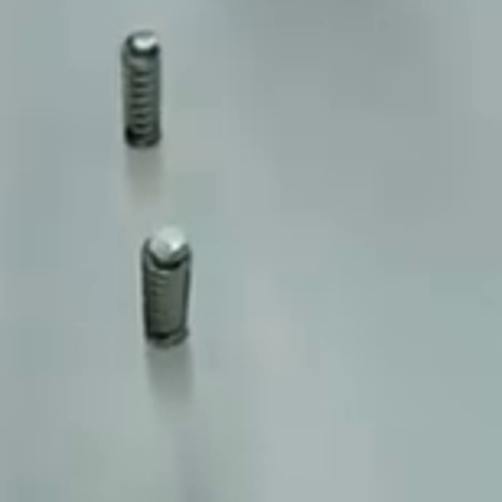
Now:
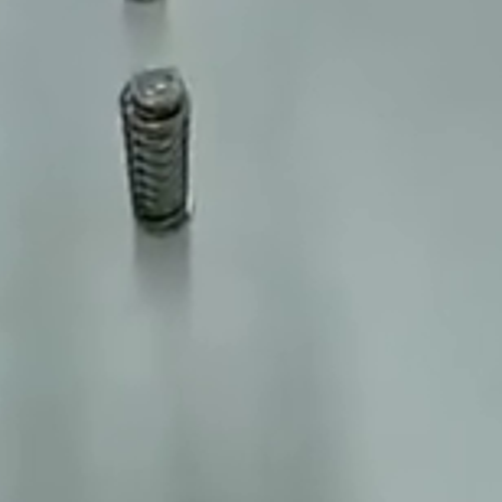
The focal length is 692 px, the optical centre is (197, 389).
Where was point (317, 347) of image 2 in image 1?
[289, 435]
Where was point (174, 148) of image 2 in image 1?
[179, 288]
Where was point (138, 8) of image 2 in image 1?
[136, 153]
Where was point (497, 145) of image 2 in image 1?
[431, 261]
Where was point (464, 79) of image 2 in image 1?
[404, 206]
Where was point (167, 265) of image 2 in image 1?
[172, 373]
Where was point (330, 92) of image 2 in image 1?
[295, 226]
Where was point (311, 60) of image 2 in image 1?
[278, 198]
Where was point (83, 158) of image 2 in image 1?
[98, 286]
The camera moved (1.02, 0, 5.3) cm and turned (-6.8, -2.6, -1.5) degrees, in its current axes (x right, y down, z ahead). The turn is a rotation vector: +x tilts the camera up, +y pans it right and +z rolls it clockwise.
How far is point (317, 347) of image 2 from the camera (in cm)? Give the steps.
In image 1: (289, 435)
Lens distortion: small
Without the rotation = (289, 435) rotated by (6.8, 2.6, 1.5) degrees = (321, 356)
Shift in y = 356 - 347 = 9 px, too small to triangulate
Depth by eye: about 18.6 cm
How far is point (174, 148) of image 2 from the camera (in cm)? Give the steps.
In image 1: (179, 288)
Lens distortion: too large to triangulate
Depth by eye: about 15.3 cm
